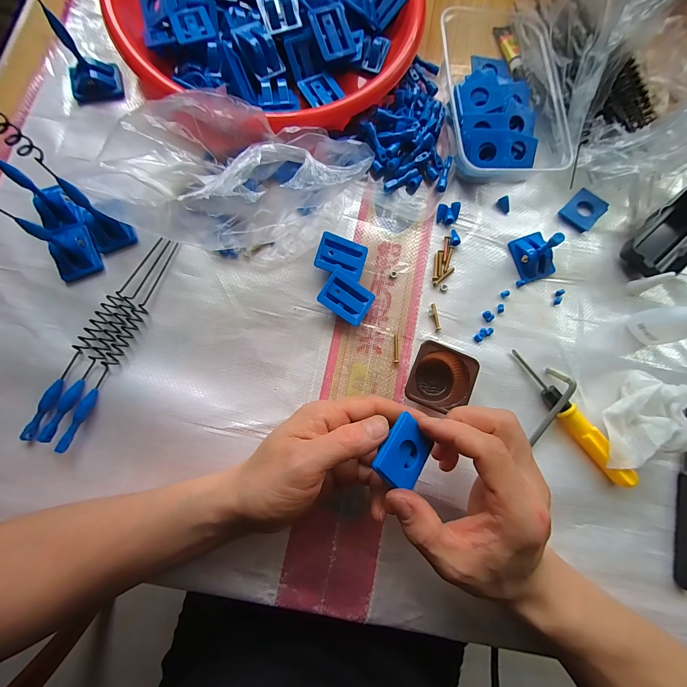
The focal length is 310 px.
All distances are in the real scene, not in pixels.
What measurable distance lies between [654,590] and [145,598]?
1.333 m

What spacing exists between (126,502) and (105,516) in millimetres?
13

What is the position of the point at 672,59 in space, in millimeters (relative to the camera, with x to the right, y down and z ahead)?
(346, -299, 327)

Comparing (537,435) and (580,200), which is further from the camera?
(580,200)

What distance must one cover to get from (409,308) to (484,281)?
3.20 inches

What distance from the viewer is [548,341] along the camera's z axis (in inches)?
11.74

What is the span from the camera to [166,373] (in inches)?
10.53

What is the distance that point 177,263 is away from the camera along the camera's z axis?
0.946 feet

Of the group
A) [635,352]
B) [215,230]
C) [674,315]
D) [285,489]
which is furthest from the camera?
[635,352]

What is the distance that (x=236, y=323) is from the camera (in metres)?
0.281

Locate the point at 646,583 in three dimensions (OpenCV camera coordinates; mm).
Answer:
(263, 209, 270)

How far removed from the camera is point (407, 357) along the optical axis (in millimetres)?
287

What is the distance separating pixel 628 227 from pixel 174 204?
434 mm

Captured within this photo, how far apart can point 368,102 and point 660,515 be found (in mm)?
476

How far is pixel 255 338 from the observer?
28.1 cm

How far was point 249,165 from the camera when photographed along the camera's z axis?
0.245 m

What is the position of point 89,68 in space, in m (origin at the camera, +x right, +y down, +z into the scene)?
(-0.243, -0.263, 0.297)

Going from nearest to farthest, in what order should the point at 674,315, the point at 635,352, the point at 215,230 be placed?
the point at 215,230
the point at 674,315
the point at 635,352

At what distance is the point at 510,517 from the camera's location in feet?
0.567

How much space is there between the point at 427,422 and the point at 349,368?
10.0cm

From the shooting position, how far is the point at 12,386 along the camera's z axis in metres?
0.260

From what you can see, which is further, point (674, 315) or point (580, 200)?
point (580, 200)

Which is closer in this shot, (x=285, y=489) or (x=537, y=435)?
(x=285, y=489)
